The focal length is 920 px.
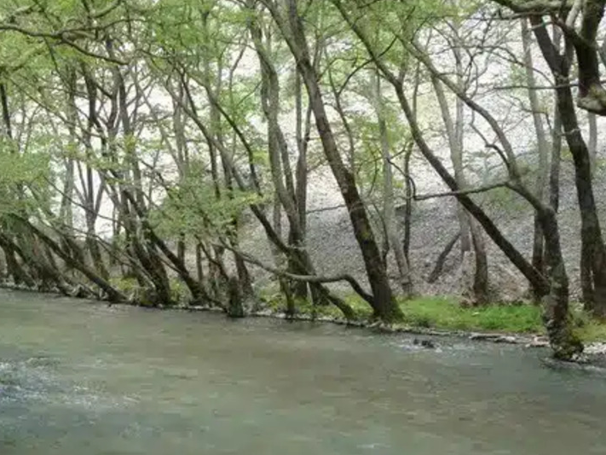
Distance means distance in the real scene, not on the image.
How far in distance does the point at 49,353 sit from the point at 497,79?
22457mm

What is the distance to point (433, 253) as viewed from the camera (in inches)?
1585

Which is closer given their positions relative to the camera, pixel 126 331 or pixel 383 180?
pixel 126 331

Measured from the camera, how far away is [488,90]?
2117 centimetres

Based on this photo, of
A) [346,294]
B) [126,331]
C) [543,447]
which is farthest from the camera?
[346,294]

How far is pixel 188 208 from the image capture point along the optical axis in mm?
24880

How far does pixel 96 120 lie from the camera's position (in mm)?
28823

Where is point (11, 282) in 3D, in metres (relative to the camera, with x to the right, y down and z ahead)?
(-14.14, 2.63, 43.73)

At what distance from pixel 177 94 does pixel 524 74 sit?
36.9ft

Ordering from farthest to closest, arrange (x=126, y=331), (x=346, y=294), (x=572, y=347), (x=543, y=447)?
1. (x=346, y=294)
2. (x=126, y=331)
3. (x=572, y=347)
4. (x=543, y=447)

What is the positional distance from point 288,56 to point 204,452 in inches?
982

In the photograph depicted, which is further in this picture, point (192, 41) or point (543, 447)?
point (192, 41)

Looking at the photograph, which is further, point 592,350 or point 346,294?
point 346,294

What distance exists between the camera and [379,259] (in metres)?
24.5

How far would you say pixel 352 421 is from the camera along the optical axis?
12.4 meters

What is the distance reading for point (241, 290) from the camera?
29037 mm

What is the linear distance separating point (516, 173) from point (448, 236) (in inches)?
848

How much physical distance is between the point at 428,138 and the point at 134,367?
32.2 m

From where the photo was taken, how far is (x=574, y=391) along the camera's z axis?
49.5 feet

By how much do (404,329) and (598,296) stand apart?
4697 millimetres

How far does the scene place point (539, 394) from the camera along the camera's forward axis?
14.7 metres

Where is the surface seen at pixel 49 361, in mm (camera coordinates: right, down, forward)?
(-5023, 2649, 17828)

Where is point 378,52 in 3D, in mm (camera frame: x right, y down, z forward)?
(1739, -4071, 22515)
